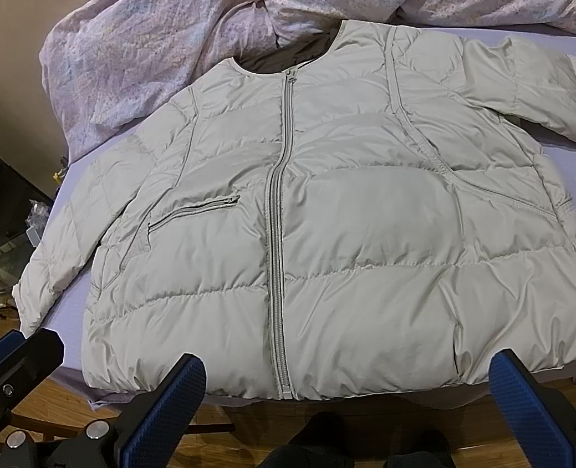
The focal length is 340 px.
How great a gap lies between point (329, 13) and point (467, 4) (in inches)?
9.01

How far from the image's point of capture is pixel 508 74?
1.158ft

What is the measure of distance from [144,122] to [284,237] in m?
0.43

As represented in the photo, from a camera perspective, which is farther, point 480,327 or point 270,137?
point 270,137

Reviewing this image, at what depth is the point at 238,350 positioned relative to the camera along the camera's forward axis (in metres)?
0.30

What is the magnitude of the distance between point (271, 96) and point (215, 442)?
100.9 cm

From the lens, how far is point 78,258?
1.732 ft

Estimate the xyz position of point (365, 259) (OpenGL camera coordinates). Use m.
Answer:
(0.071, -0.023, -0.311)

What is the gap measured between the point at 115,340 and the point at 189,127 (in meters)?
0.35

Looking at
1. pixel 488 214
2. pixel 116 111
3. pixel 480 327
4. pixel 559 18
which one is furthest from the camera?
pixel 116 111

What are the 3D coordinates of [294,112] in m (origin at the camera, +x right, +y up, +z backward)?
(0.004, 0.170, -0.460)

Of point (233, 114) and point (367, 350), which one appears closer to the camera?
point (367, 350)

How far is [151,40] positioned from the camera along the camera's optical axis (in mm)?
543

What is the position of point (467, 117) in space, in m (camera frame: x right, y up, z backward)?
(0.213, 0.149, -0.361)

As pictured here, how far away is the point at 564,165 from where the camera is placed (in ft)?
1.05

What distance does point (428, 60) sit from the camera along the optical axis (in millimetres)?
435

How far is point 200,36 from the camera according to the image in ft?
1.76

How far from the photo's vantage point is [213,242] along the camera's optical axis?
0.37 metres

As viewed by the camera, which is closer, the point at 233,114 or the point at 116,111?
the point at 233,114

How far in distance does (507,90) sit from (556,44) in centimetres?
23.6

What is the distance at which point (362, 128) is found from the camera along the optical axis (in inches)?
15.96

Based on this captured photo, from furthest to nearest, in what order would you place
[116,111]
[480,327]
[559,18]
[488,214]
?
[116,111] → [559,18] → [488,214] → [480,327]

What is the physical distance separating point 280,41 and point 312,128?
24.7 centimetres
